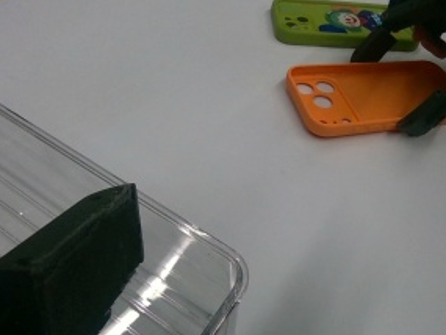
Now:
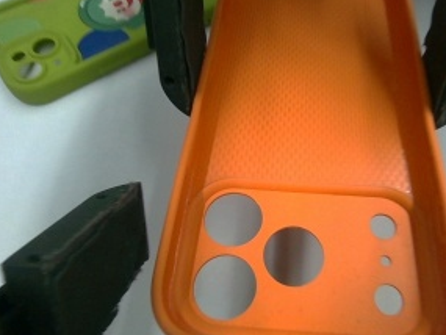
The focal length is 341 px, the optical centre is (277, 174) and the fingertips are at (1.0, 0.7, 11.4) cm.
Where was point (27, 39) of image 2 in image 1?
[295, 14]
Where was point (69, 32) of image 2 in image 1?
[317, 19]
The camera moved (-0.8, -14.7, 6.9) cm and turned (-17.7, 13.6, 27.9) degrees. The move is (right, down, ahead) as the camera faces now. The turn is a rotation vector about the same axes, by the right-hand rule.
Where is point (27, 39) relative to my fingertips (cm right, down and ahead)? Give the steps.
In image 1: (295, 14)
Lens distortion: small
Without the rotation = (295, 14) rotated by (17.7, -13.6, -27.9) degrees = (80, -114)
Disparity in y = -114 - 39 = -153 px
Pixels from centre = -114 - 174 = -288 px
Depth = (focal length * move down - pixels from centre * move ahead) / disparity = (341 * (-14.7) - (-288) * 6.9) / (-153) = (-5012.7 - (-1987.2)) / (-153) = -3025.5 / (-153) = 19.8 cm
Right of the camera ≈ -14.7 cm
Down from the camera ≈ -7.9 cm
From the fingertips = (right, down, depth) - fingertips = (-14.7, -7.9, 19.8) - (1.0, 0.7, 11.4) = (-15.7, -8.6, 8.4) cm
If I closed now, would that point be between the fingertips? no
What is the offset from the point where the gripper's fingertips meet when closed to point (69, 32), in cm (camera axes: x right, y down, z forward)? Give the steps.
In image 1: (317, 19)
Lens distortion: small
Without the rotation = (317, 19) rotated by (17.7, -13.6, -27.9) degrees = (110, -117)
Disparity in y = -117 - 32 = -149 px
Pixels from centre = -117 - 174 = -291 px
Depth = (focal length * move down - pixels from centre * move ahead) / disparity = (341 * (-14.7) - (-291) * 6.9) / (-149) = (-5012.7 - (-2007.9)) / (-149) = -3004.8 / (-149) = 20.2 cm
Right of the camera ≈ -12.5 cm
Down from the camera ≈ -8.5 cm
From the fingertips = (right, down, depth) - fingertips = (-12.5, -8.5, 20.2) - (1.0, 0.7, 11.4) = (-13.5, -9.2, 8.8) cm
If I closed now, would that point be between the fingertips? no
